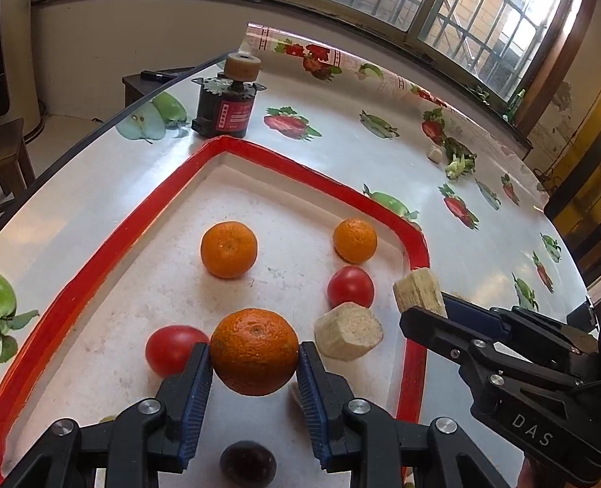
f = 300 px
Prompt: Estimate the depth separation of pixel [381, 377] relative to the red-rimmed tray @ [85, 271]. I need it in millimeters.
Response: 58mm.

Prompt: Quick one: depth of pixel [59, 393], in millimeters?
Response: 103mm.

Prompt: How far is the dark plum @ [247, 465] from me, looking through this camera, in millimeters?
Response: 104mm.

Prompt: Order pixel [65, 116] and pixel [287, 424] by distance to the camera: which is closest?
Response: Pixel [287, 424].

